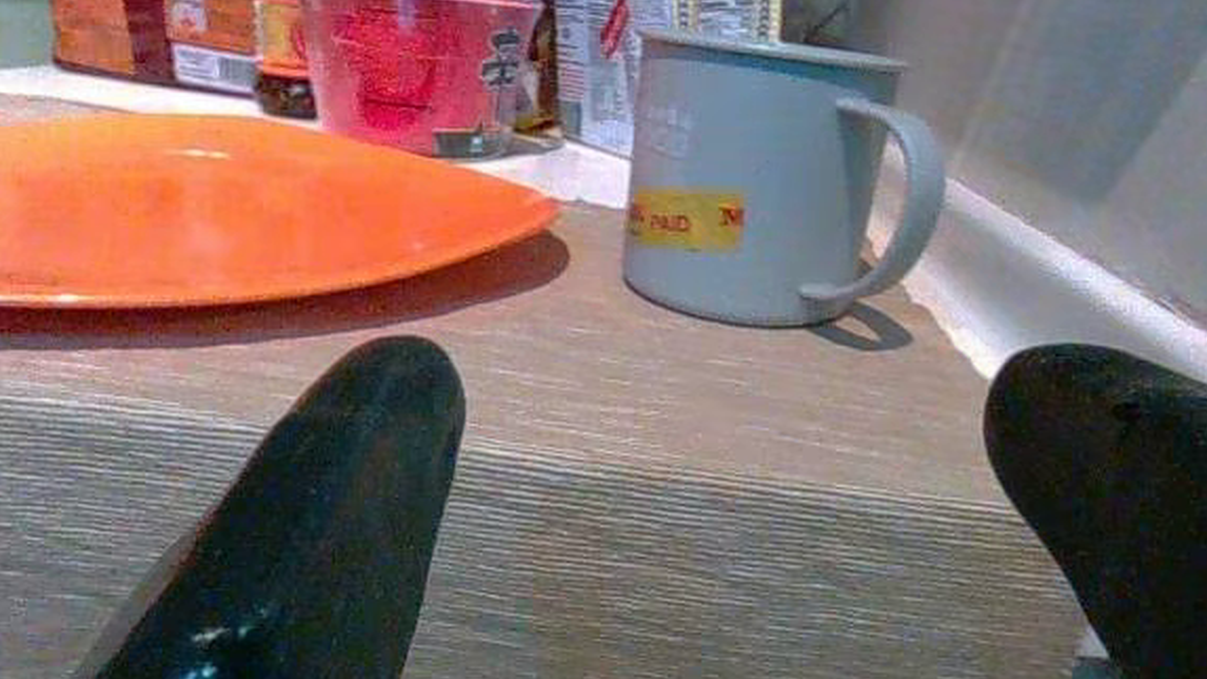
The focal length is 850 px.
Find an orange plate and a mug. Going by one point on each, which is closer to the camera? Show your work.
Orange plate: at (123, 211), depth ≈ 27.5 cm
Mug: at (759, 138), depth ≈ 23.9 cm
Comparison: 23.9 < 27.5
Closer: mug
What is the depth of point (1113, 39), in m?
0.24
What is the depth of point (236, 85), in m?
0.57
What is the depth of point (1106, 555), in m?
0.08
